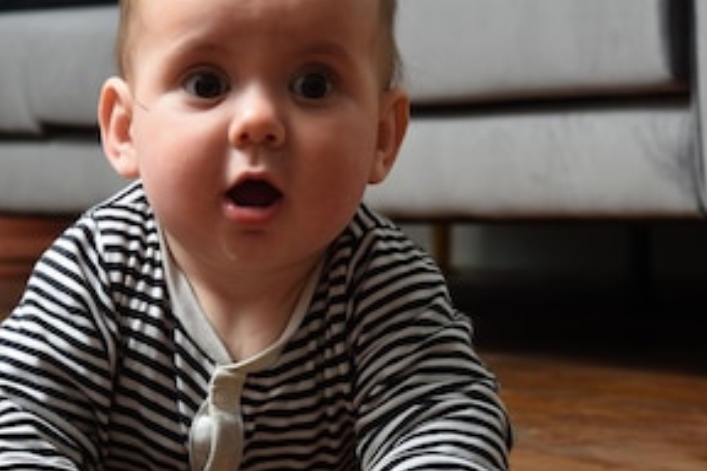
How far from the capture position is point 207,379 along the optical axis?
1232 millimetres

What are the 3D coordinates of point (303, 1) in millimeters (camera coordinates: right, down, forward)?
(-26, -119, 1164)

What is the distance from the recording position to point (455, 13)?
7.76 feet

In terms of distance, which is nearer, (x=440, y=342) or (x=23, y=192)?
(x=440, y=342)

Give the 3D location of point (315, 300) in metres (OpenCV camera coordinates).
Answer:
(-0.02, 0.04, 1.25)

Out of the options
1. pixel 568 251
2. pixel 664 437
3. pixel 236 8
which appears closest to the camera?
pixel 236 8

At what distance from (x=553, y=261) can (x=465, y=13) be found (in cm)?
152

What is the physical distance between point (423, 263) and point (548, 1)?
3.31 feet

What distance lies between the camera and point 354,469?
1.29 metres

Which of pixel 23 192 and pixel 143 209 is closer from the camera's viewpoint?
pixel 143 209

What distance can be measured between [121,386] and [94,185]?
181 cm

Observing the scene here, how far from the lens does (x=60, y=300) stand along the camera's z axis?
1.25m

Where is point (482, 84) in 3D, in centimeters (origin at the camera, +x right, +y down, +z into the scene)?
(13, -15, 235)

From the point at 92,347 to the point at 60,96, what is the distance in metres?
1.81

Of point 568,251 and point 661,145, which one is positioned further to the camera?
point 568,251

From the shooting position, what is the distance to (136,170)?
1.23 metres

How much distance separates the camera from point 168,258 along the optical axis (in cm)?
125

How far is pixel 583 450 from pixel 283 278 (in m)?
0.61

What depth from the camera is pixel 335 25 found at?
117 cm

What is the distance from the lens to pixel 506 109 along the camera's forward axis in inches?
94.7

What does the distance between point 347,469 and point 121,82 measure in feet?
0.83

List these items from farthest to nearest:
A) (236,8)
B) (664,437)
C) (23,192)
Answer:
(23,192) → (664,437) → (236,8)

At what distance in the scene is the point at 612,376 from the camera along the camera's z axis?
2340 mm
